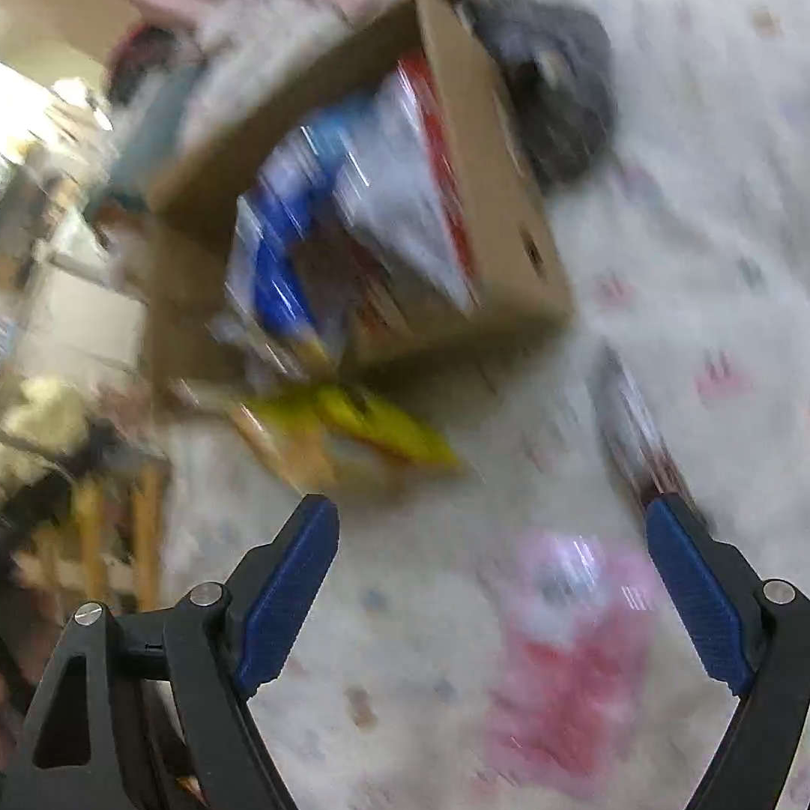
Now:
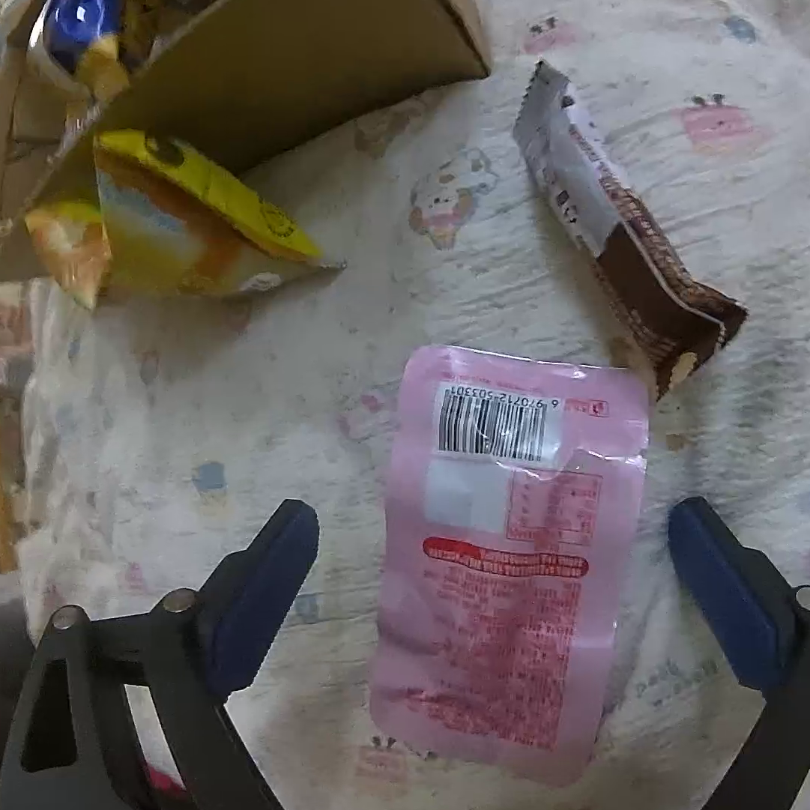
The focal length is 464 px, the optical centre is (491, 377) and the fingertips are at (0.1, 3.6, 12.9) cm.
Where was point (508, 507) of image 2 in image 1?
[576, 628]
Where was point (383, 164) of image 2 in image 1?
[501, 399]
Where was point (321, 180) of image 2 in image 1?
[456, 403]
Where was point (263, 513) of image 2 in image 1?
[419, 628]
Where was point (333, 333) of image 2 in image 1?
[469, 516]
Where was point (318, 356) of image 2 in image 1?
[459, 529]
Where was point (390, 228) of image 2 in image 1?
[507, 450]
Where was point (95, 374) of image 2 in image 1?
[262, 508]
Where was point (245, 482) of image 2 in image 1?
[406, 608]
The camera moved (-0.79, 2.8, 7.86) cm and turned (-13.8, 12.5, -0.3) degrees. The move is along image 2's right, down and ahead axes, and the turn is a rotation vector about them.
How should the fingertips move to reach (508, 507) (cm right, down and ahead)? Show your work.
Match in image 1: (576, 628)
Lens distortion: too large to triangulate
Depth ~ 9.6 cm
Right of the camera = (x - centre x) * depth / focal length = (508 - 491) * 9.6 / 464 = 0.4 cm
Down from the camera = (y - centre y) * depth / focal length = (507 - 377) * 9.6 / 464 = 2.7 cm
From the fingertips = (right, down, depth) - fingertips = (0.4, 2.7, 9.6) - (0.1, 3.6, 12.9) = (0.3, -0.9, -3.3) cm
Would the fingertips close on that exact spot? maybe
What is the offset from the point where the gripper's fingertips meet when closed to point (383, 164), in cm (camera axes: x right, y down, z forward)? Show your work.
Match in image 1: (501, 399)
Lens distortion: too large to triangulate
Depth ~ 13.8 cm
Right of the camera ~ -3.6 cm
Down from the camera ~ -7.0 cm
From the fingertips = (right, down, depth) - fingertips = (-3.6, -7.0, 13.8) - (0.1, 3.6, 12.9) = (-3.7, -10.6, 0.9) cm
Would the fingertips close on that exact spot? no
